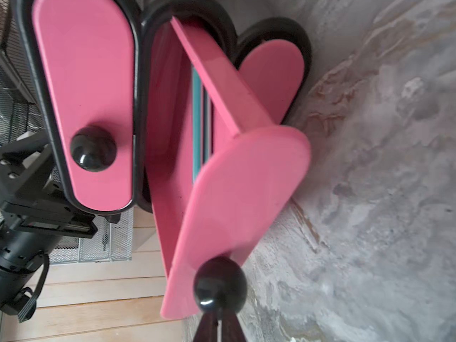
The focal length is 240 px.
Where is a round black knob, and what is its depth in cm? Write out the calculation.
Pixel: (93, 145)
Edge pixels: (80, 166), (107, 132)
Size in the image = √((107 − 80)² + (166 − 132)²) = 43 px
Actual size ≈ 2.8 cm
Distance from the camera = focal length × actual size / size in the image = 240 × 2.8 / 43 = 15.6 cm
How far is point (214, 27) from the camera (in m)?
0.138
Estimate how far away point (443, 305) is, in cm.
10.0
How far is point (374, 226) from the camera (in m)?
0.130
